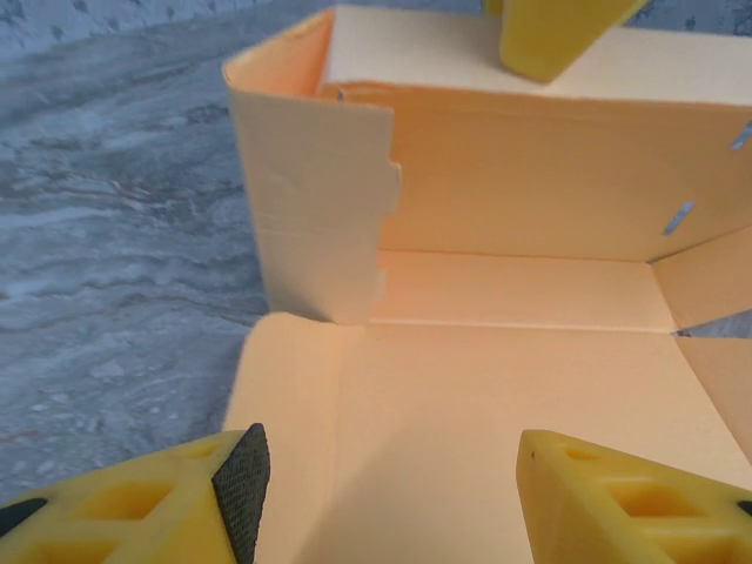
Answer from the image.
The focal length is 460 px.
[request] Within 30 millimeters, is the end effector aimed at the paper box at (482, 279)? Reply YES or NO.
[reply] NO
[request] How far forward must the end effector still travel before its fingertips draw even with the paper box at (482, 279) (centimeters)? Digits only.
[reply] 11.3
